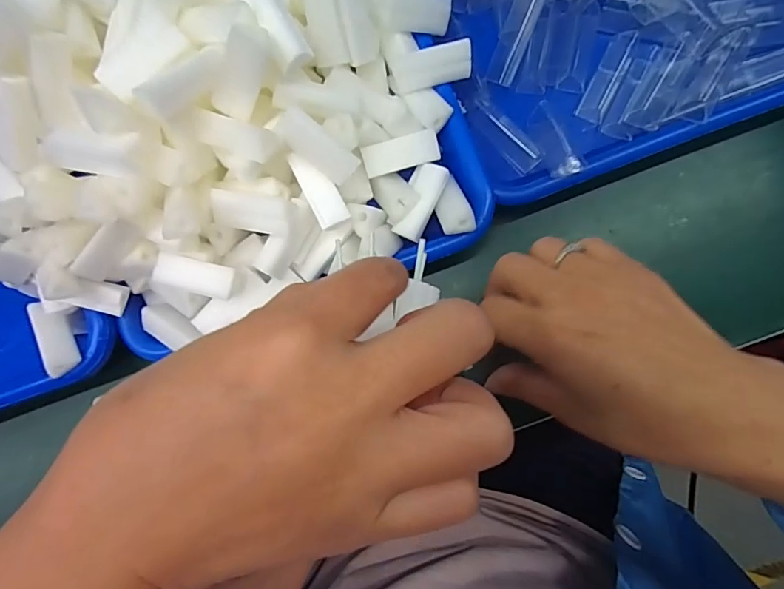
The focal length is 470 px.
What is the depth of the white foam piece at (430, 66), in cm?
28.0
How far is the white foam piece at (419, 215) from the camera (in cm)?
27.9
